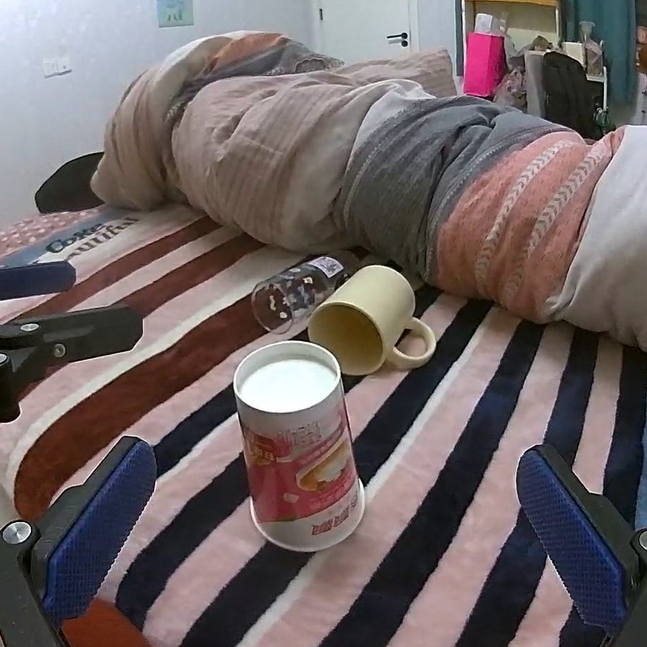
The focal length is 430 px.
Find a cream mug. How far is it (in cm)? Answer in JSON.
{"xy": [350, 334], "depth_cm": 42.9}
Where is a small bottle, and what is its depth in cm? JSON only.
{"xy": [318, 277], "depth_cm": 48.9}
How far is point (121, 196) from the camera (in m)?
0.823
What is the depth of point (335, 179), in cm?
51.3
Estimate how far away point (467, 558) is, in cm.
23.9
